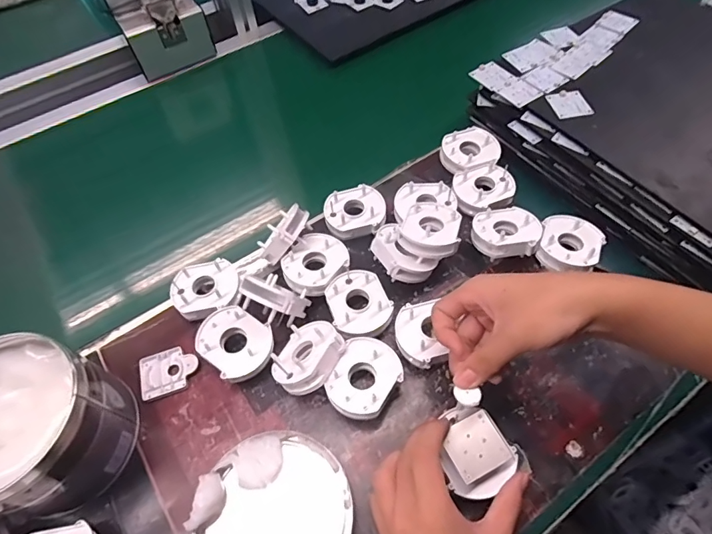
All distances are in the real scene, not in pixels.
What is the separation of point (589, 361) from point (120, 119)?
83.7 centimetres

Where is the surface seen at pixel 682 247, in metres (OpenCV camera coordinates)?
(0.322, -0.019, 0.435)

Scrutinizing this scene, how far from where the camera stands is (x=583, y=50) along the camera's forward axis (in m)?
0.585

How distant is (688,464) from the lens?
0.969 metres

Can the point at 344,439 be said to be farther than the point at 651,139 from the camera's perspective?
No

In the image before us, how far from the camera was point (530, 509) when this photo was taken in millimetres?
365

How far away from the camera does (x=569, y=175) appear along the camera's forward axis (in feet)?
1.657

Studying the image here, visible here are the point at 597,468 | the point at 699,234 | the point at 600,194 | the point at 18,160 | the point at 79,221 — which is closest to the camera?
the point at 597,468

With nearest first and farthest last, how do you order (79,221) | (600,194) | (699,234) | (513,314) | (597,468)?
(513,314), (597,468), (699,234), (600,194), (79,221)

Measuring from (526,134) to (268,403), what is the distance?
425 millimetres

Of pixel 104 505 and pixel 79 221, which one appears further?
pixel 79 221

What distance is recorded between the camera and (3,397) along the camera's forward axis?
0.370 meters

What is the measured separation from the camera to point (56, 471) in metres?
0.354

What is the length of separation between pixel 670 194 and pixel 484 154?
0.661ft

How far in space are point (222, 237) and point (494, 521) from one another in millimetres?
409

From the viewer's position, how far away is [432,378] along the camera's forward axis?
42.5 cm

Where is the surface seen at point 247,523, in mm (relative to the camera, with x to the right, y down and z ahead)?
(-92, 217, 374)

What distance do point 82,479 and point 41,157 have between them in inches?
23.50

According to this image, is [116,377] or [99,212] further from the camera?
[99,212]

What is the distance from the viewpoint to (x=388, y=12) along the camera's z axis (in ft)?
2.563

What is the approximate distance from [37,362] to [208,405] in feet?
0.490

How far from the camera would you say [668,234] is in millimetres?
443

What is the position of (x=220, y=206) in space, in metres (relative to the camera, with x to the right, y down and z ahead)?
(-0.314, -0.141, 1.023)
